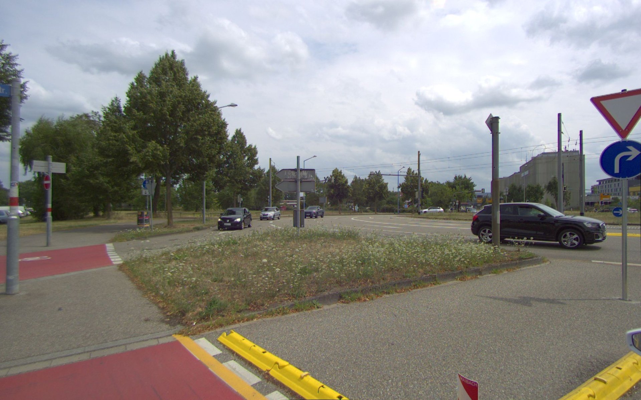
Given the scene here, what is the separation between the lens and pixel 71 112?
36.0 metres

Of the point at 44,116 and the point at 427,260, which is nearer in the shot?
the point at 427,260

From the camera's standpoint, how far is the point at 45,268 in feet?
25.8

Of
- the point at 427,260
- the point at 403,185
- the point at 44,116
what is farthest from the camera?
the point at 403,185

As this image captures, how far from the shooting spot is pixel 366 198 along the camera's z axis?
7262 cm

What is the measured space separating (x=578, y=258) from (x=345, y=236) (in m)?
7.35

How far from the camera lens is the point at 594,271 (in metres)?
7.02

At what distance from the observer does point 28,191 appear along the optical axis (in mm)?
35700

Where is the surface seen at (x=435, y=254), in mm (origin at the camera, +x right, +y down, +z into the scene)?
(2476, 1092, 7201)

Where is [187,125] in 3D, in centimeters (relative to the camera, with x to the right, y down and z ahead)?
(-885, -480, 2141)

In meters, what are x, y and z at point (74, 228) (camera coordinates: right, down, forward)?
(-15.42, 1.54, 20.39)

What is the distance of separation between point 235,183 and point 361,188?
3781 centimetres

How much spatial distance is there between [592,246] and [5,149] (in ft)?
49.7

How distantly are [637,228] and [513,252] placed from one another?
12.6m

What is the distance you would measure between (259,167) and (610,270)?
132 feet

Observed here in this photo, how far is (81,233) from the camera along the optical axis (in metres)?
17.1

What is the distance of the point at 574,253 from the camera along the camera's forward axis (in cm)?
942

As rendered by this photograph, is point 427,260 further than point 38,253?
No

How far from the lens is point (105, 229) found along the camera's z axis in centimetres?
1980

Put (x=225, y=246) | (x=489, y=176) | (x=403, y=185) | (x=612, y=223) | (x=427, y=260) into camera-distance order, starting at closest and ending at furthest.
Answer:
1. (x=427, y=260)
2. (x=489, y=176)
3. (x=225, y=246)
4. (x=612, y=223)
5. (x=403, y=185)

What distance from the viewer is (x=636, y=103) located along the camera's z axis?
16.7 feet

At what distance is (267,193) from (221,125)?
120 ft

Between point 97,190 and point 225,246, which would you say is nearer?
point 225,246
